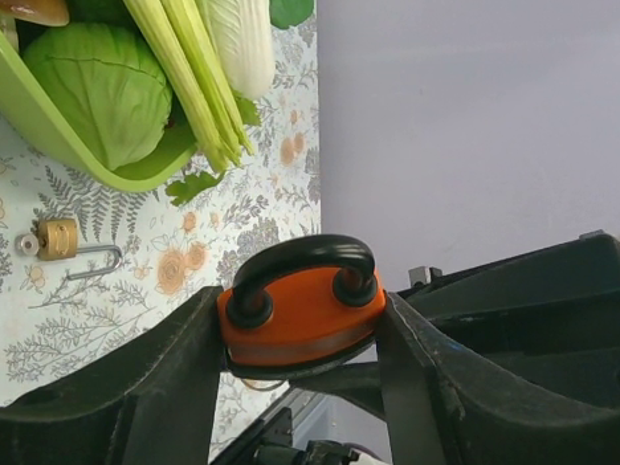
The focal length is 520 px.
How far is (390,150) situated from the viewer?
0.815 m

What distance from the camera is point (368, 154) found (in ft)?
2.722

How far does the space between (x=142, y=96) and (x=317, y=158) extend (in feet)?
1.660

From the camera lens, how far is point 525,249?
2.496 feet

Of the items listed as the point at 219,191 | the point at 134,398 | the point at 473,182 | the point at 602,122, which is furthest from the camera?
the point at 473,182

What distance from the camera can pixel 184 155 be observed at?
39.8 centimetres

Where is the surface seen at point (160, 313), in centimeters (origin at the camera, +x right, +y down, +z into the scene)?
(-14.5, 7.8, 50.2)

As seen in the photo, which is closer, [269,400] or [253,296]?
[253,296]

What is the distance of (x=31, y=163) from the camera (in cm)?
36.7

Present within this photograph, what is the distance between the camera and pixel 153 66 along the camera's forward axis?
1.086 feet

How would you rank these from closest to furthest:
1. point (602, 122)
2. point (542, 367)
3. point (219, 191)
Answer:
point (542, 367), point (219, 191), point (602, 122)

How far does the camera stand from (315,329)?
0.134 m

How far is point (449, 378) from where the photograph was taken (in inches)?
3.29

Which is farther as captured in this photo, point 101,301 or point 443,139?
point 443,139

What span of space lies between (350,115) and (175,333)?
75.9cm

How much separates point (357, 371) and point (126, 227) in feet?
1.103

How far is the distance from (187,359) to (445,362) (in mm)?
49

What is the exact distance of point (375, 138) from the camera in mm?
821

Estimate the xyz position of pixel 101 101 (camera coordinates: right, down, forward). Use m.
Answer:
(-0.127, -0.080, 0.314)

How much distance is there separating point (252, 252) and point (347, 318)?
524 mm

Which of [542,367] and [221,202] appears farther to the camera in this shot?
[221,202]

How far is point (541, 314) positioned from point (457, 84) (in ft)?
2.094

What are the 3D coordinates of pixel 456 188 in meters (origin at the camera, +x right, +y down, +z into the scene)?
(0.220, -0.066, 0.786)
